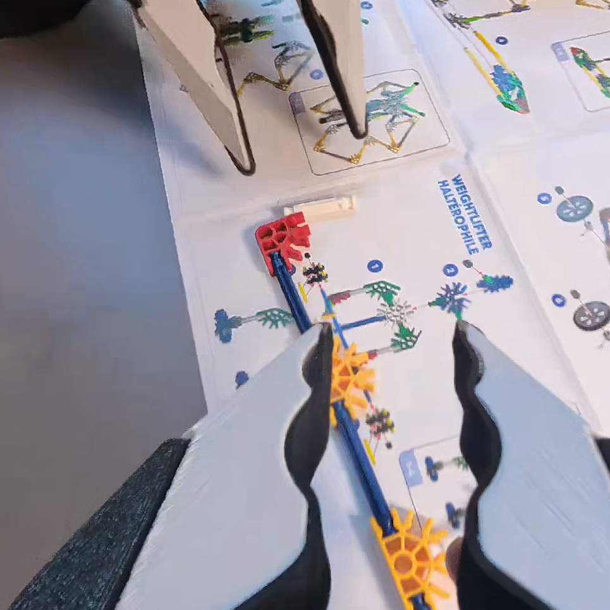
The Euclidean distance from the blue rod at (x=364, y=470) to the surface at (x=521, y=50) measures 246 millimetres.
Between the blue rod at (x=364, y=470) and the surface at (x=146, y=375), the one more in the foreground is the blue rod at (x=364, y=470).
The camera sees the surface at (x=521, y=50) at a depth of 285 millimetres.
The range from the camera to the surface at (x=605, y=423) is 178 millimetres.
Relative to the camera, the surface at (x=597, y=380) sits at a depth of 187 millimetres.
